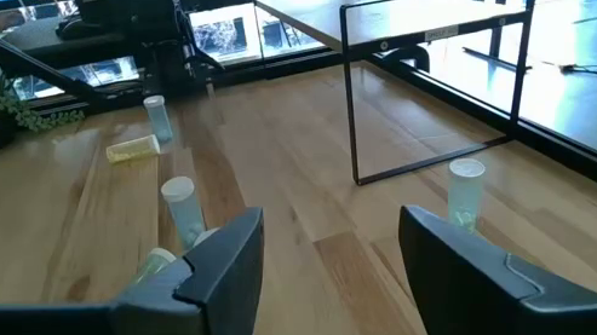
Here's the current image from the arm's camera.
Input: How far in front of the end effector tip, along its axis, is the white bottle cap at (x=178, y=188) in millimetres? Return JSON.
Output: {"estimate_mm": 205}
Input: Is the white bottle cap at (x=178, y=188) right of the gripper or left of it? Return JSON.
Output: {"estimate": "left"}
